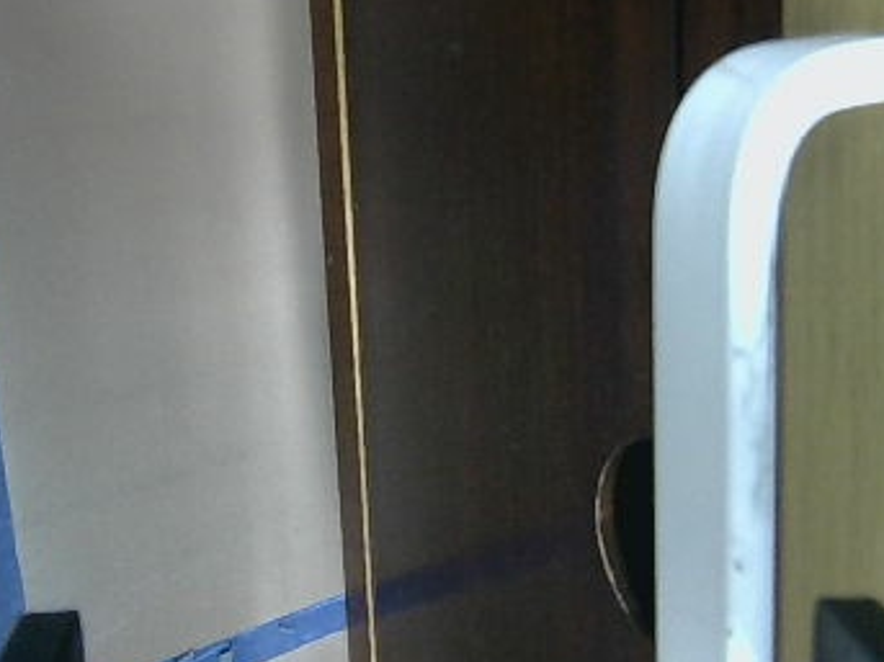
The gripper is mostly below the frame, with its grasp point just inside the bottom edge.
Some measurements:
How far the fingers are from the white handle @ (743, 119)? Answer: Approx. 7.8 centimeters.
